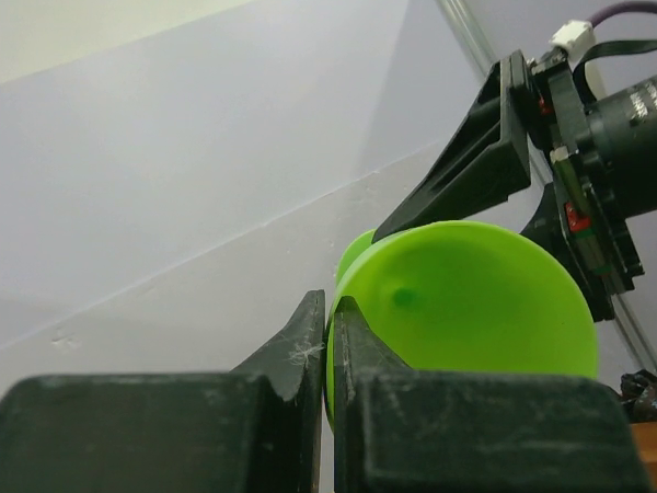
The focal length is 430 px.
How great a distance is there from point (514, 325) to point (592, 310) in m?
0.071

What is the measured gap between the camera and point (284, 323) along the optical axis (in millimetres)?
658

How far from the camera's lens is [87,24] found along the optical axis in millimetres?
658

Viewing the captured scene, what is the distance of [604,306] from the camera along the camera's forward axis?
192 millimetres

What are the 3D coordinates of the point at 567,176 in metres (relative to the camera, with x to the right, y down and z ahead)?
(0.093, -0.027, 0.165)

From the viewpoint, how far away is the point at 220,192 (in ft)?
2.187

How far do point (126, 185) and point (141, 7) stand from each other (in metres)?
0.298

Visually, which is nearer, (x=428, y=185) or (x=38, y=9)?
(x=428, y=185)

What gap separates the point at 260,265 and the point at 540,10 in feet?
2.013

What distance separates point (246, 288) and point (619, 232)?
0.539 m

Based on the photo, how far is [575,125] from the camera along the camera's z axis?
171mm

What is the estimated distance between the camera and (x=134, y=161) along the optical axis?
2.107 feet

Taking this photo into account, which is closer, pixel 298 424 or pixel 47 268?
pixel 298 424

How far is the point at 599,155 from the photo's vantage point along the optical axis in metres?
0.163

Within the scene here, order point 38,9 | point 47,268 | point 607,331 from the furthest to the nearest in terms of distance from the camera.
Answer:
point 607,331
point 38,9
point 47,268

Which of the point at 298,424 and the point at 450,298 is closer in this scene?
the point at 298,424

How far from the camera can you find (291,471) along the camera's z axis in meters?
0.055

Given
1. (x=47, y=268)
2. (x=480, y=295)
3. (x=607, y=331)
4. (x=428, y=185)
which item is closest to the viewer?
(x=480, y=295)

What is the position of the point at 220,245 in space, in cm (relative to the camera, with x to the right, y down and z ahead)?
(-16.4, -0.1, 65.4)

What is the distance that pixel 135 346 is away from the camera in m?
0.604

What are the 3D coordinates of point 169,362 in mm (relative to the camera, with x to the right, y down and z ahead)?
(-227, 165, 611)

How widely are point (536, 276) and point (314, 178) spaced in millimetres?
589

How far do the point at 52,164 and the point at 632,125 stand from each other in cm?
68.5
